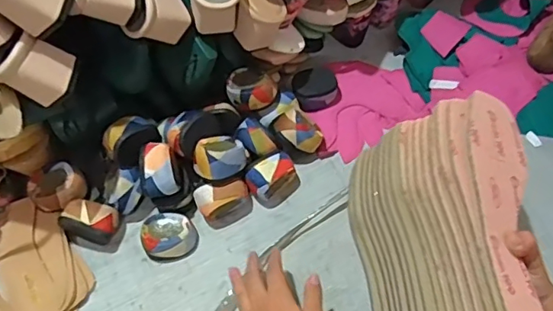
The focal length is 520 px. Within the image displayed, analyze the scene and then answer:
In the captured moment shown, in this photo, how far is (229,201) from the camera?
625 millimetres

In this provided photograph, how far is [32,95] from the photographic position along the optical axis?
54.4cm

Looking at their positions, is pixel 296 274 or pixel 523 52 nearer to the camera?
pixel 296 274

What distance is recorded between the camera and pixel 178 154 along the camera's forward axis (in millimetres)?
637

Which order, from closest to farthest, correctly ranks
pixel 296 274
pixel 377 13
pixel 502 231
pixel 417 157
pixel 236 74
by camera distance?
pixel 502 231 < pixel 417 157 < pixel 296 274 < pixel 236 74 < pixel 377 13

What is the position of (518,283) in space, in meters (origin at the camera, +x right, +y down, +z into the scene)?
(0.187, 0.099, 0.378)

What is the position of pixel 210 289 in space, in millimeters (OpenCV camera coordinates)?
(-74, 156, 606)

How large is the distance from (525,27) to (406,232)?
18.38 inches

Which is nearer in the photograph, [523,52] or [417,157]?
[417,157]

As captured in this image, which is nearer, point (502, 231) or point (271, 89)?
point (502, 231)

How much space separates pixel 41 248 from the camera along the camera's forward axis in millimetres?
641

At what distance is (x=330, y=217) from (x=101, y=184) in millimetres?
286

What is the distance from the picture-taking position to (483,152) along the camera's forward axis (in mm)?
423

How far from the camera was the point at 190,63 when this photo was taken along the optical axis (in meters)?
0.64

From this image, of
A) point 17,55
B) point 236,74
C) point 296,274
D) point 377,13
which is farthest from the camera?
point 377,13

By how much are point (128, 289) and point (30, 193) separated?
159 mm

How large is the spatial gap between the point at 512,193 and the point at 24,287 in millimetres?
542

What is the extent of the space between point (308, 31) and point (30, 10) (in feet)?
1.14

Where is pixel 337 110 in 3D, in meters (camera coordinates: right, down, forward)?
(0.086, -0.063, 0.709)

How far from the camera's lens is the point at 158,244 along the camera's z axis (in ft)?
2.00

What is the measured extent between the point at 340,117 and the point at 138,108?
264 millimetres

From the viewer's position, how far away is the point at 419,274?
17.02 inches

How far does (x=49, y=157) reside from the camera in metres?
0.64
